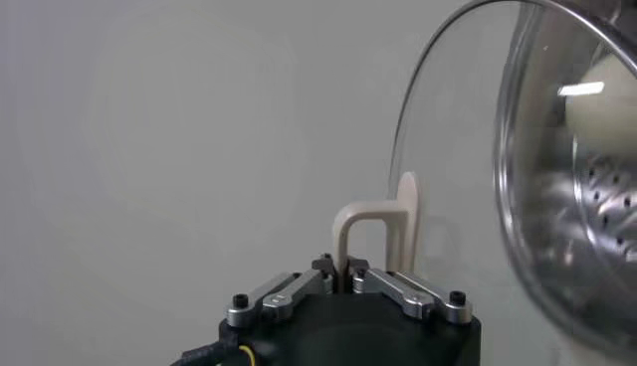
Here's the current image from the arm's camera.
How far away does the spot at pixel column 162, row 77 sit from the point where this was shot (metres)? about 0.591 metres
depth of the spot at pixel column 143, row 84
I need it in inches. about 23.5 inches
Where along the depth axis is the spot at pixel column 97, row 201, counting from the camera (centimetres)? about 63.1 centimetres
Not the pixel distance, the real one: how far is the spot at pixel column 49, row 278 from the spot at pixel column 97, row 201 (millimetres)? about 201 millimetres
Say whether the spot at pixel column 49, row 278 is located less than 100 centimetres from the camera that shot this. yes
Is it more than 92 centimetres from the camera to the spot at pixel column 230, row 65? no
